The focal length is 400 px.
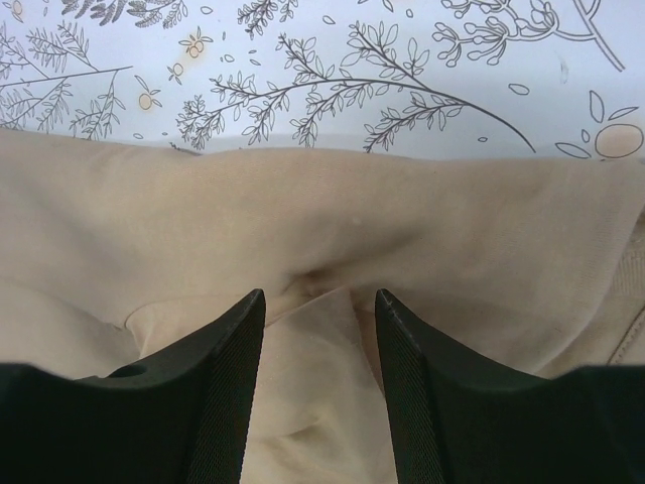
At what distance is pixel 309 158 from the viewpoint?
154 millimetres

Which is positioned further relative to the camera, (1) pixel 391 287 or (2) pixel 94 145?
(2) pixel 94 145

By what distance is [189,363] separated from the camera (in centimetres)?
7.9

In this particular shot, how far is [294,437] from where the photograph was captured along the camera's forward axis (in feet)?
0.591

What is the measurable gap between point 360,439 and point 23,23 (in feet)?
0.952

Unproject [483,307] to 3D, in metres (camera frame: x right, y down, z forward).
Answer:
(0.054, 0.020, 0.132)

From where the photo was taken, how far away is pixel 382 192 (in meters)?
0.142

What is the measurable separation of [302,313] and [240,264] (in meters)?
0.037

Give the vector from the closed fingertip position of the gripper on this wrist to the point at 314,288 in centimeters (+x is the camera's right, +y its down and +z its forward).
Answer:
(-0.2, -0.1, 1.8)

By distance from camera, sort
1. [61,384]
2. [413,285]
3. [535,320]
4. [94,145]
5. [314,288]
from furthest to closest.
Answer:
[94,145]
[314,288]
[413,285]
[535,320]
[61,384]

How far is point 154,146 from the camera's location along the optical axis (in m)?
0.203

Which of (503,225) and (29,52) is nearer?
(503,225)

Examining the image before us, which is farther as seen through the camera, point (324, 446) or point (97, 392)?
point (324, 446)

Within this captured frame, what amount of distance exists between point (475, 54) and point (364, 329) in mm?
110

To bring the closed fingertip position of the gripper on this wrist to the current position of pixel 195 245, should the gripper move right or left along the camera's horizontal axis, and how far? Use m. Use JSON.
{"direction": "left", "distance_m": 0.057}

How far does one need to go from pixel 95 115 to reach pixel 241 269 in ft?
0.434

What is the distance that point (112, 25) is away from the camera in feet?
0.658

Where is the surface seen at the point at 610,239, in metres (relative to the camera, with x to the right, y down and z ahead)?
(0.081, -0.002, 0.110)

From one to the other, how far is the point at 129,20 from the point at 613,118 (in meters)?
0.215

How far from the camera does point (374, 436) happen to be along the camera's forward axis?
17.0 centimetres

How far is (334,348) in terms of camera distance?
0.164 m

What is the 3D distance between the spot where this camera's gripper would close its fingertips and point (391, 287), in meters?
0.028

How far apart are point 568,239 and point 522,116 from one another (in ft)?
0.157

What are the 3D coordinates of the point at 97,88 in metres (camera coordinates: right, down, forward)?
(-0.124, -0.087, 0.215)

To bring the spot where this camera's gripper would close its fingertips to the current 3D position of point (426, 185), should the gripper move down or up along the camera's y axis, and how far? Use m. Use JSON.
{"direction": "up", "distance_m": 0.040}

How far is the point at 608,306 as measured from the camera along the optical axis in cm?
13.9

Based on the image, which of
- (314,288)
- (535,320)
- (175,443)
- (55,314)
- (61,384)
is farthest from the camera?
(55,314)
